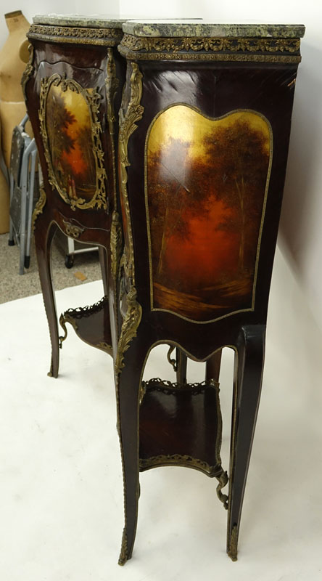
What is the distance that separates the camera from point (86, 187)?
1.23m

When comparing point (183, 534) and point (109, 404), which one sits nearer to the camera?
point (183, 534)

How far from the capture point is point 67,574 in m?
1.14

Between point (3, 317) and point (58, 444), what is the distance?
0.68 meters

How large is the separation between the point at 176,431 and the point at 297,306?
1.44 feet

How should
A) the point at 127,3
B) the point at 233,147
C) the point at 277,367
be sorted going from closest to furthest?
the point at 233,147, the point at 277,367, the point at 127,3

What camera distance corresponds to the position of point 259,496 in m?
1.32

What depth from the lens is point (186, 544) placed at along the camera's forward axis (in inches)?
47.6

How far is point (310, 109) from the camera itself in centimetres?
105

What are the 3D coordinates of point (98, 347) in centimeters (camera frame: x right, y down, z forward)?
(-19, 17, 163)

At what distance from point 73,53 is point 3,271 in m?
1.61

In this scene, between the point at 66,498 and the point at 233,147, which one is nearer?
the point at 233,147

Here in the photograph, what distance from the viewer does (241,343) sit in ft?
3.29

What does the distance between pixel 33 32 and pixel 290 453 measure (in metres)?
1.18

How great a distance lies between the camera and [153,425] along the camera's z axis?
4.30ft

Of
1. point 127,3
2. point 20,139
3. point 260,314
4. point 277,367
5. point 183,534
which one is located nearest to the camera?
point 260,314

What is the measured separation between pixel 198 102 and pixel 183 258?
244 millimetres

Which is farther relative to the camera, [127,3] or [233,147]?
[127,3]

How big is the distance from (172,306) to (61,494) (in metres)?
0.65

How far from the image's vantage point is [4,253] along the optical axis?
8.90ft

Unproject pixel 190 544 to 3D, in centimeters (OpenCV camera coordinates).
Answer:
(6, 56, 121)

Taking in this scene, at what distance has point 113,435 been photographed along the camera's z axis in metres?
1.50

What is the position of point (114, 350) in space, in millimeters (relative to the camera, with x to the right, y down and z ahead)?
(-108, 141, 1295)
